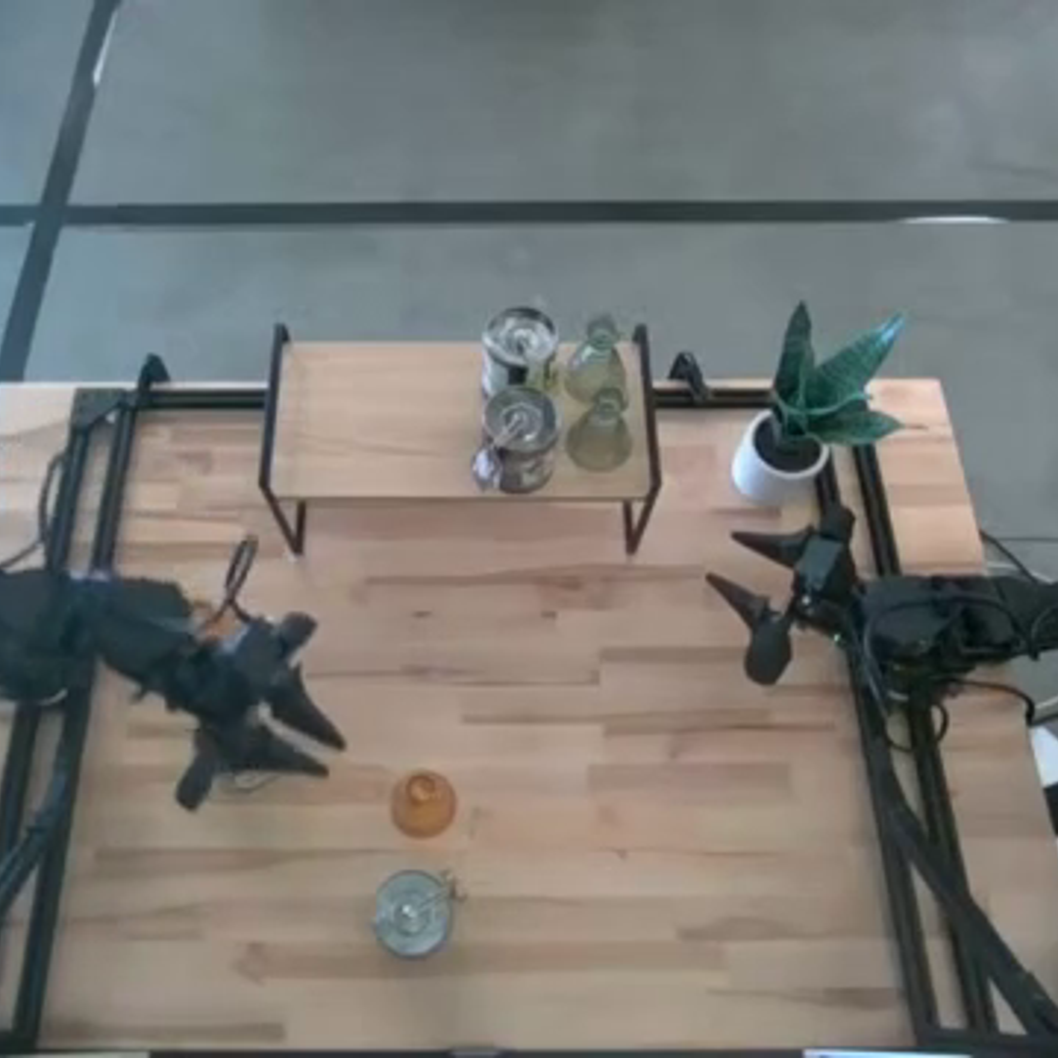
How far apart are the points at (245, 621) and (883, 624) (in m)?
0.53
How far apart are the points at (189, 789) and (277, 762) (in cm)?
8.3
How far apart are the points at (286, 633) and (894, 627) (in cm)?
50.9
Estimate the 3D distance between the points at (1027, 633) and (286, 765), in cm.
65.0
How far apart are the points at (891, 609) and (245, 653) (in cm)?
53.2
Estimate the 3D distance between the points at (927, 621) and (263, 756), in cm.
55.6
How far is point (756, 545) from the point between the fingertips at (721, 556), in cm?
3.7
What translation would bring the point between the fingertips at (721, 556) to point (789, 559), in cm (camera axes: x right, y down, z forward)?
6.5, 0.3, -1.0
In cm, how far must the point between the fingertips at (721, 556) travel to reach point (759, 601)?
7.3
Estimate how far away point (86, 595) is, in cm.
68.3
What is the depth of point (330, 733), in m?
0.77
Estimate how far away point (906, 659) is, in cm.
84.6
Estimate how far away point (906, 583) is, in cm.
78.9
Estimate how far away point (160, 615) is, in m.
0.68
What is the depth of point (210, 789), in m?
0.74
